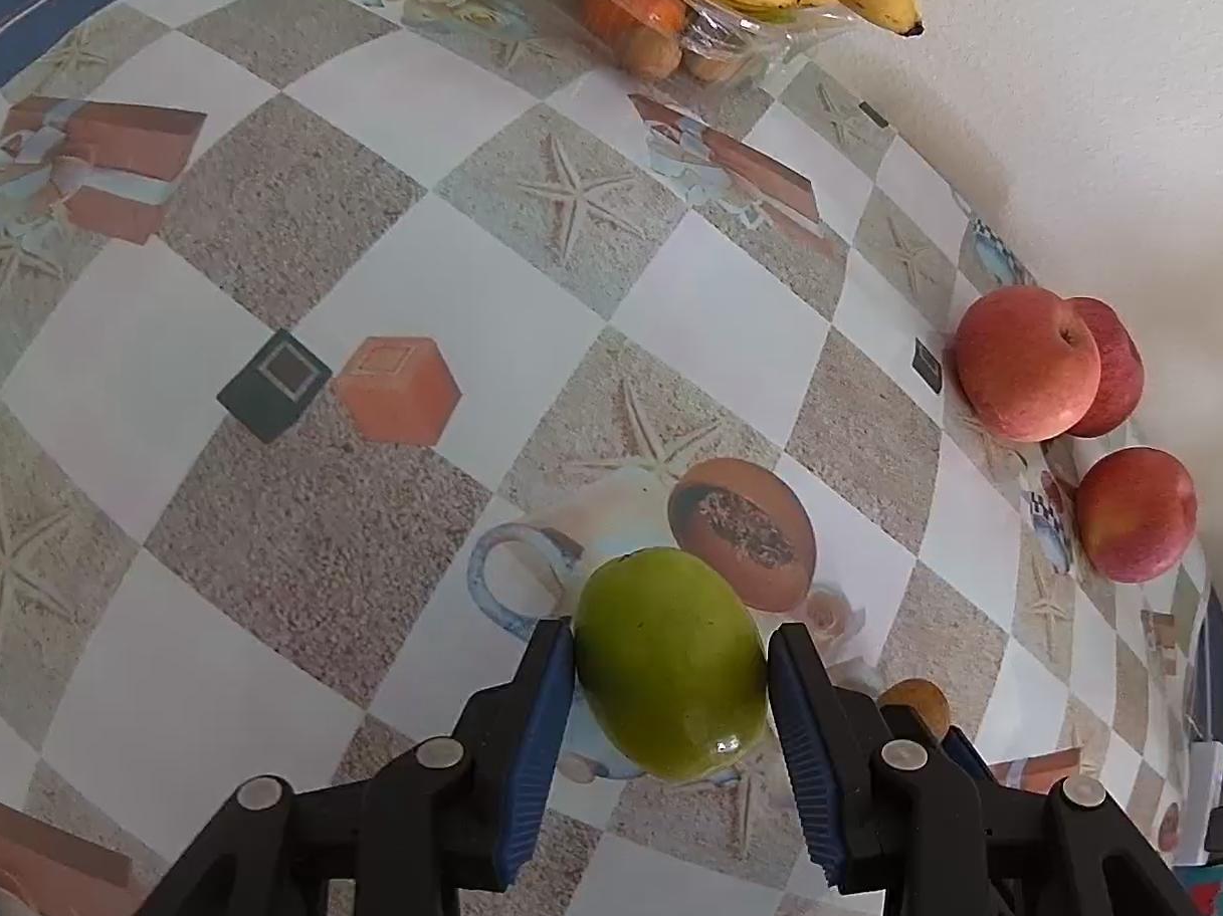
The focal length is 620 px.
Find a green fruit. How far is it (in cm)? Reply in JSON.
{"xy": [666, 644], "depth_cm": 10.7}
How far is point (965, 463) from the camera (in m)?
0.23
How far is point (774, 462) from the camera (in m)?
0.18
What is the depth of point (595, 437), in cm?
16.0
